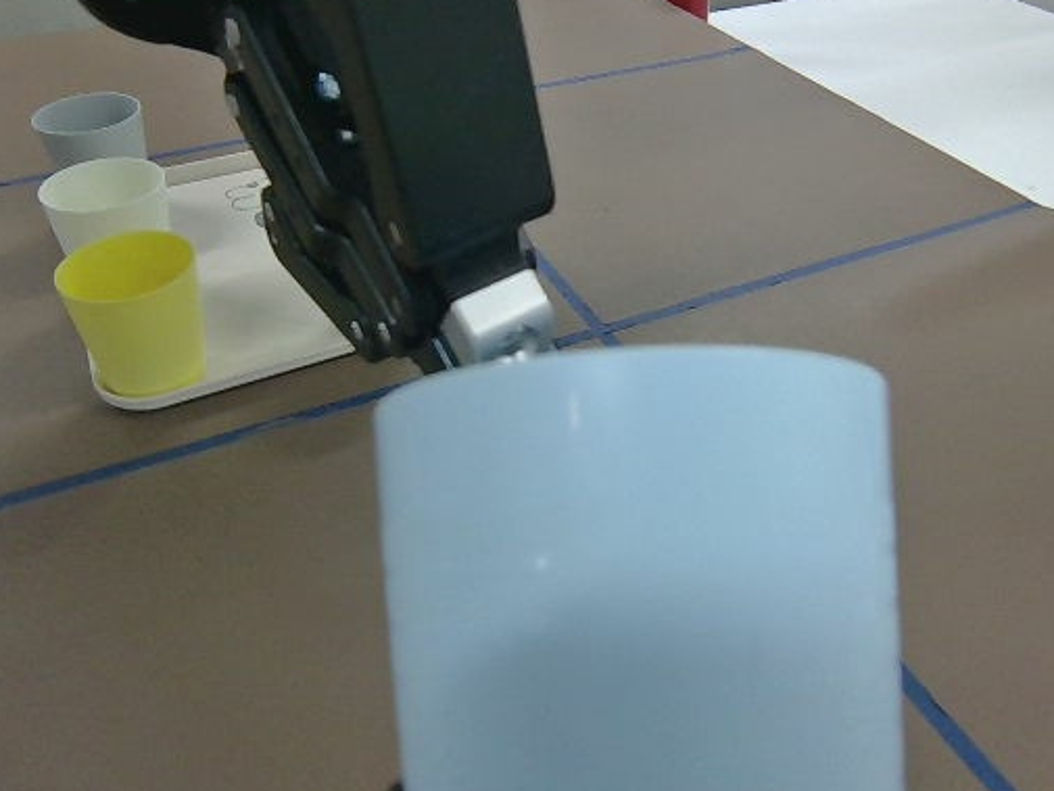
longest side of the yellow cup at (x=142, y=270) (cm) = 10
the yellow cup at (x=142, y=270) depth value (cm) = 58
